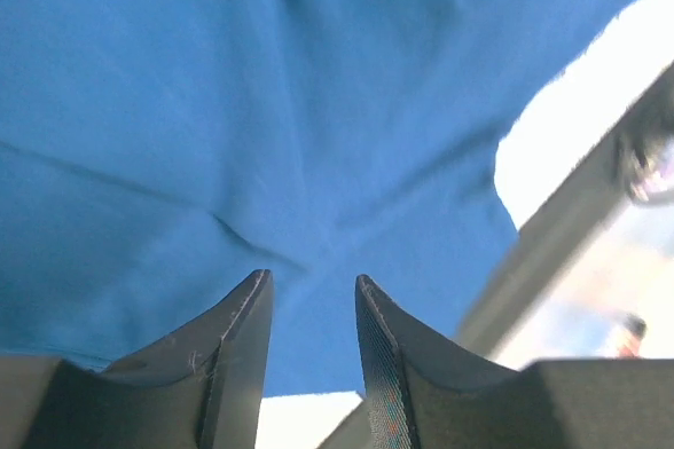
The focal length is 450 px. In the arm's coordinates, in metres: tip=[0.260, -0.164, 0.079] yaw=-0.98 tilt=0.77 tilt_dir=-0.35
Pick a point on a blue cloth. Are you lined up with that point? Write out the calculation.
Blue cloth: at (186, 120)
Going straight down, the gripper lands at: (220, 217)
Error right in the picture ≈ -0.010 m
Error up in the picture ≈ 0.043 m
Picture right, in the arm's axes = (cos(yaw), sin(yaw)) = (cos(-0.98), sin(-0.98)) = (0.557, -0.830)
Picture up, in the arm's axes = (-sin(yaw), cos(yaw)) = (0.830, 0.557)
Move = error right × picture right + error up × picture up = -0.010 × (0.557, -0.830) + 0.043 × (0.830, 0.557) = (0.030, 0.032) m
New position = tip + move = (0.260, -0.164) + (0.030, 0.032) = (0.290, -0.132) m
Distance to move = √(0.030² + 0.032²) = 0.044 m
Lined up (within 0.02 m)? 0.044 ≥ 0.02, so no
